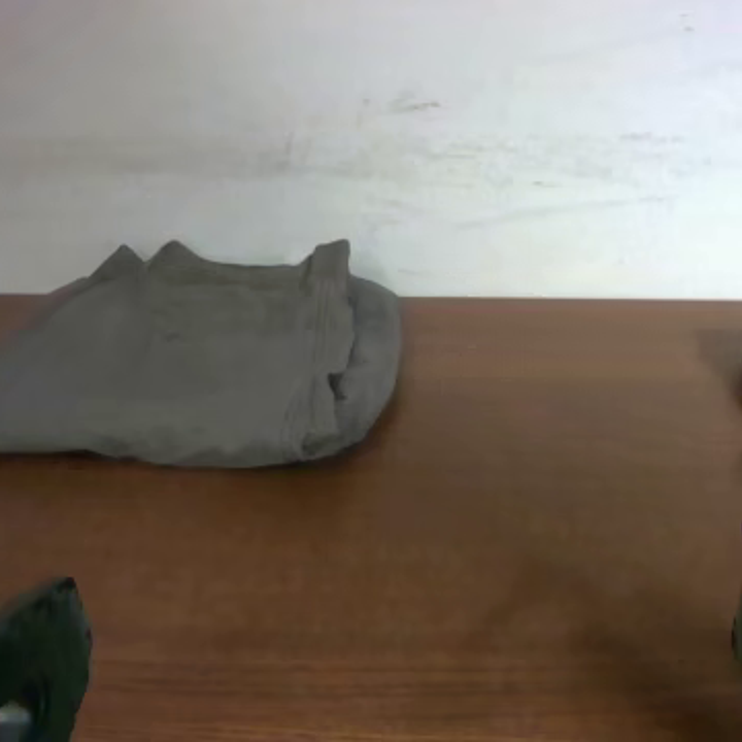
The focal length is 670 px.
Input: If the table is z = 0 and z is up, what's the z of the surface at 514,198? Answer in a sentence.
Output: Relative to the table, the height of the surface at 514,198 is 3.6in.
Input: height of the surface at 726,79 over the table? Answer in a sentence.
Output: The surface at 726,79 is 7.5in above the table.
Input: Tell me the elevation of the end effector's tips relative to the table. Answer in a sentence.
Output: To bring its tips level with the table, the hand must descend 6.8in.
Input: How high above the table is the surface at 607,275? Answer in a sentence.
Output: Measured up from the table, the surface at 607,275 is at 0.8in.
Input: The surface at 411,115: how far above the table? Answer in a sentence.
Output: Relative to the table, the height of the surface at 411,115 is 6.3in.
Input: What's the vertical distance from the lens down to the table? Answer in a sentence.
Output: The camera is 9.8in above the table.
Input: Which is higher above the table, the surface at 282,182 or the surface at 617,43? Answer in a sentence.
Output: The one that's higher is the surface at 617,43.
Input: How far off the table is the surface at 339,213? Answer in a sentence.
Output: Relative to the table, the height of the surface at 339,213 is 3.0in.
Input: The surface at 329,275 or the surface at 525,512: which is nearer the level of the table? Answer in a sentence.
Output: The one that's lower is the surface at 525,512.
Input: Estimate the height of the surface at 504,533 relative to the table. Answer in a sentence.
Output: Measured up from the table, the surface at 504,533 is at 0.0in.
